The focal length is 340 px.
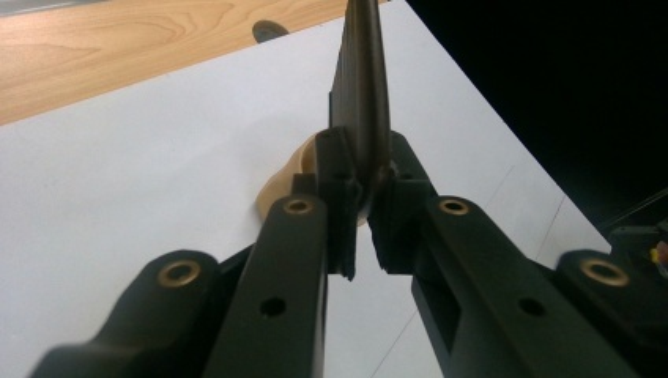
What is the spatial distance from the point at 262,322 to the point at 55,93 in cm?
30.0

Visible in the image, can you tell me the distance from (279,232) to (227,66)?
28.6cm

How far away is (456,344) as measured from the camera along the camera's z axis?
0.217ft

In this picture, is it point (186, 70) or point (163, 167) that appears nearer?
point (163, 167)

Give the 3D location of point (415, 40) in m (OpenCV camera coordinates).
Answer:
(0.115, -0.213, 0.486)

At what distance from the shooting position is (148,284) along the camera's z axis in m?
0.060

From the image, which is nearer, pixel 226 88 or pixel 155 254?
pixel 155 254

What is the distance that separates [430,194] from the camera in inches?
3.47

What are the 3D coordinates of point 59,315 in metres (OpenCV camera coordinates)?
(-0.159, 0.073, 0.196)

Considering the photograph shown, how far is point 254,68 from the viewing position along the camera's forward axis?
13.05 inches

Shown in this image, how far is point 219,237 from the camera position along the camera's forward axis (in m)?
0.256

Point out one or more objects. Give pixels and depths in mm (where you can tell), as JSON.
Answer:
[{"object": "cup", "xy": [287, 185]}, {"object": "thin flat blade", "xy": [361, 77], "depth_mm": 89}]

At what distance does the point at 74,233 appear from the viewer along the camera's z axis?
8.44 inches

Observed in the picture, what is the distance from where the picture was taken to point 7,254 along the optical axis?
0.643 feet

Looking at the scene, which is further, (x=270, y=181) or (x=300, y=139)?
(x=300, y=139)

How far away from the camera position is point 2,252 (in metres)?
0.195

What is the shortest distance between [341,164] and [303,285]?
4.5 centimetres

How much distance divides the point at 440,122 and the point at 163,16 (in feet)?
1.091
